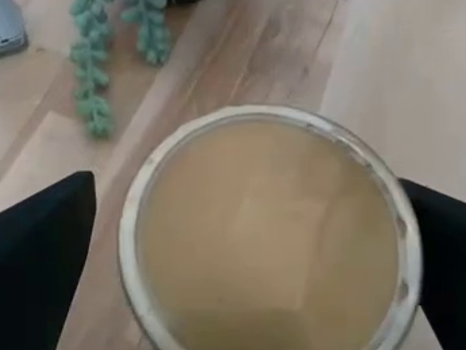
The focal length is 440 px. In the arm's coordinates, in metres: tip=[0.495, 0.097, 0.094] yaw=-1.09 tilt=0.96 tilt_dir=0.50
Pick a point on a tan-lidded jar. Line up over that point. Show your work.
Tan-lidded jar: pixel (266, 231)
Where the gripper would land: (243, 194)
Gap right in the image ≈ 0.003 m
Gap up in the image ≈ -0.013 m
Image right, in the arm's axes = (cos(yaw), sin(yaw)) = (cos(-1.09), sin(-1.09)) = (0.462, -0.887)
Image up, in the arm's axes = (-sin(yaw), cos(yaw)) = (0.887, 0.462)
Move = gap right × image right + gap up × image up = 0.003 × (0.462, -0.887) + (-0.013) × (0.887, 0.462) = (-0.010, -0.009) m
Target = tip + move = (0.495, 0.097) + (-0.010, -0.009) = (0.485, 0.088) m
Length of the move = √((-0.010)² + (-0.009)²) = 0.013 m
Lined up before the move (within 0.02 m)? 0.013 < 0.02, so yes
